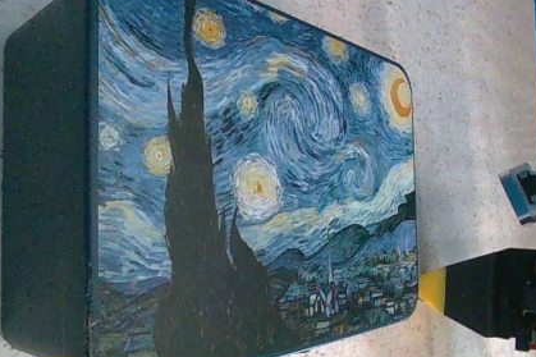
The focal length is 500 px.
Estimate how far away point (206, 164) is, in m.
0.158
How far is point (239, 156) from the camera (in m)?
0.168
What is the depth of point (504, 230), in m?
0.558
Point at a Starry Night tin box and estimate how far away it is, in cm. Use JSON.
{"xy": [209, 178], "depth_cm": 15.8}
